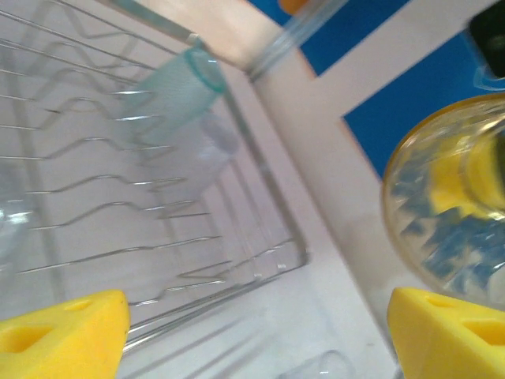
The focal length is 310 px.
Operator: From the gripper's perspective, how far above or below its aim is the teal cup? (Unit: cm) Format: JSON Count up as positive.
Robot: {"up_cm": 2.7}
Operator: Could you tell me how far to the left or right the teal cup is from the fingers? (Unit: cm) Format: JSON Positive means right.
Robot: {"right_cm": -7.8}
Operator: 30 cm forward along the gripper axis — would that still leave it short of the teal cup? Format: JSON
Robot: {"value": false}
